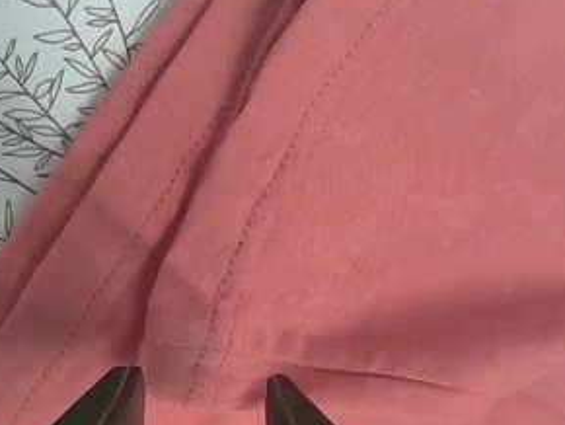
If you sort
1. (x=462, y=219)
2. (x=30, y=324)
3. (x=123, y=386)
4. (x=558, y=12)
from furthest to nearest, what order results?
(x=462, y=219)
(x=558, y=12)
(x=30, y=324)
(x=123, y=386)

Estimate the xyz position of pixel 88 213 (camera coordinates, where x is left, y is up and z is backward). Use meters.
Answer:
(0.037, 0.000, -0.143)

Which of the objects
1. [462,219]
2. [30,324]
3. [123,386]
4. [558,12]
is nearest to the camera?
[123,386]

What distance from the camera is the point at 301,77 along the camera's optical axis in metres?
0.146

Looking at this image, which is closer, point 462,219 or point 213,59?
point 213,59

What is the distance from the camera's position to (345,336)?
17.9 centimetres

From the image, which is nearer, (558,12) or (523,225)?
(558,12)

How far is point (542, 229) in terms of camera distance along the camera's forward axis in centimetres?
20.1

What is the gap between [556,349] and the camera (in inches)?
8.11

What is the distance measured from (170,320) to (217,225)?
0.022m

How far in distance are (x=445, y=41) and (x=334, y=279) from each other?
5.5 centimetres

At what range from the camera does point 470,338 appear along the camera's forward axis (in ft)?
0.637

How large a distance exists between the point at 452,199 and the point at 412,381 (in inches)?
1.74

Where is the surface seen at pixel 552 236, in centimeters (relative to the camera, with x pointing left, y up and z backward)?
(-6.9, -0.7, -20.4)

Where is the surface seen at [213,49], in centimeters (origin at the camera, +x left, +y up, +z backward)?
(1.3, 2.9, -14.0)

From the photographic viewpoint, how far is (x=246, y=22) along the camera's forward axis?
5.53 inches

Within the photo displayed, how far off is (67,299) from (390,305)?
0.078 metres

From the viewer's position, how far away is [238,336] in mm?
164

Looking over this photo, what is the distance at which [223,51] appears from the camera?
0.141 m

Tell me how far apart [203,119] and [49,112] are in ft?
0.093

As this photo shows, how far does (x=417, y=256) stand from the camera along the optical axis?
0.607 ft

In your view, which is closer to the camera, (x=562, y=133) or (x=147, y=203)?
(x=147, y=203)
